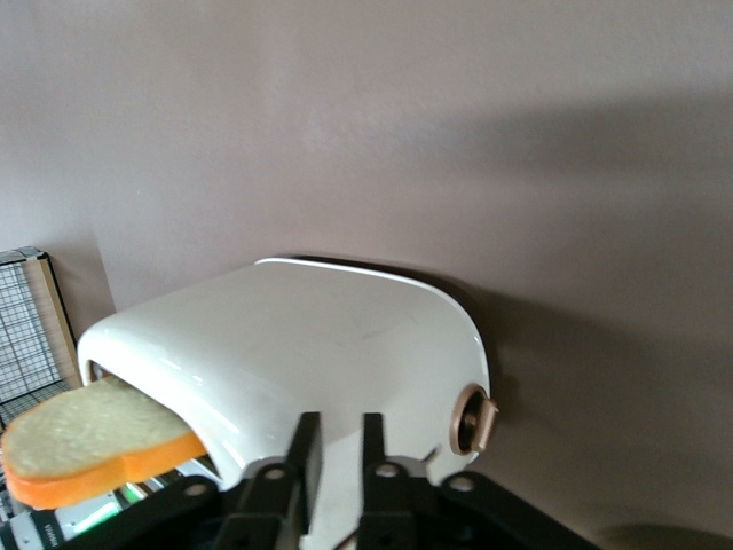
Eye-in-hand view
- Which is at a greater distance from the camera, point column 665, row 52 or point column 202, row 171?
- Point column 202, row 171.
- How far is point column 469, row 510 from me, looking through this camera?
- 94 millimetres.
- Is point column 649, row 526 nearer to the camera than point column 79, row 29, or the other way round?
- Point column 649, row 526.
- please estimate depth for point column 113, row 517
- 93 millimetres.
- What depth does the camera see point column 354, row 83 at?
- 286 millimetres.
